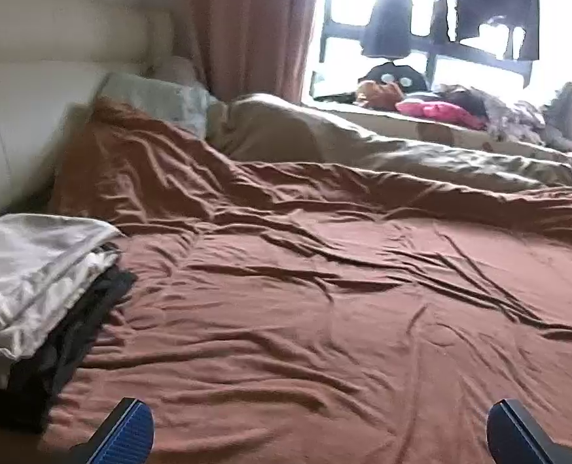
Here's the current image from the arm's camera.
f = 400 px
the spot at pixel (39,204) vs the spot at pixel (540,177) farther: The spot at pixel (540,177).
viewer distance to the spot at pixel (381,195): 104.6 cm.
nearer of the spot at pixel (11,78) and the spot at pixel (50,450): The spot at pixel (50,450).
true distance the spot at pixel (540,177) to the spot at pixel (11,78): 166.8 cm.
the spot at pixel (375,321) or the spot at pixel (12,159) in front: The spot at pixel (375,321).
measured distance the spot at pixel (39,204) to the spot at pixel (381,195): 91.6 cm.
